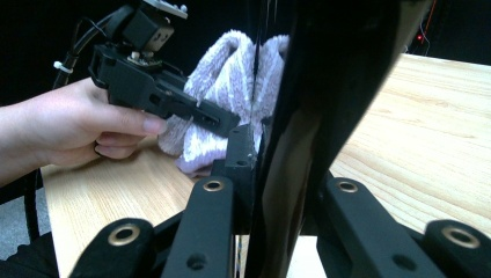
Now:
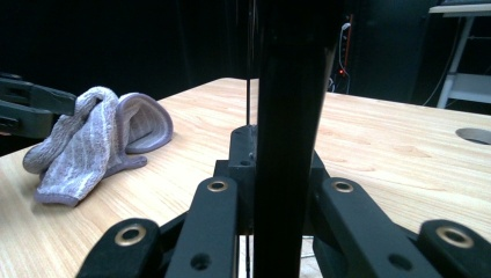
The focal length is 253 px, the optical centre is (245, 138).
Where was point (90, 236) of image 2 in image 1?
hidden
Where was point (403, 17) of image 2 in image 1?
out of view
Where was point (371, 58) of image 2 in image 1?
[464, 20]
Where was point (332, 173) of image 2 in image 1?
[460, 149]
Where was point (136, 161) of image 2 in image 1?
hidden
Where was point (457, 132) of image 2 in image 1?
out of view
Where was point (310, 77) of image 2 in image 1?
on the gripper
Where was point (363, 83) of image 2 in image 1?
[446, 52]
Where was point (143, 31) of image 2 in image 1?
out of view
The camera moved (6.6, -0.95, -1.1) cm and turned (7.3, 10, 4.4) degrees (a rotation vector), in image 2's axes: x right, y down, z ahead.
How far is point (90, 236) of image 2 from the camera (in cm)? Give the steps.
Same point in image 1: hidden, so can't triangulate
Depth ≈ 22.7 cm
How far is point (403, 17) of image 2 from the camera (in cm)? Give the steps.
Same point in image 1: out of view, so can't triangulate
Depth ≈ 131.8 cm
